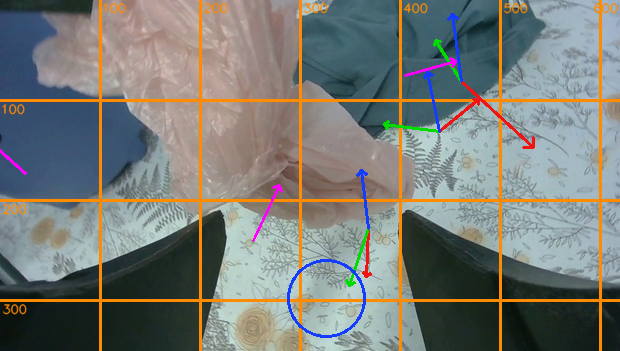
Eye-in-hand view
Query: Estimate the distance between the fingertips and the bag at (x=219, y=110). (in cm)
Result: Around 6 centimeters, I'd say.
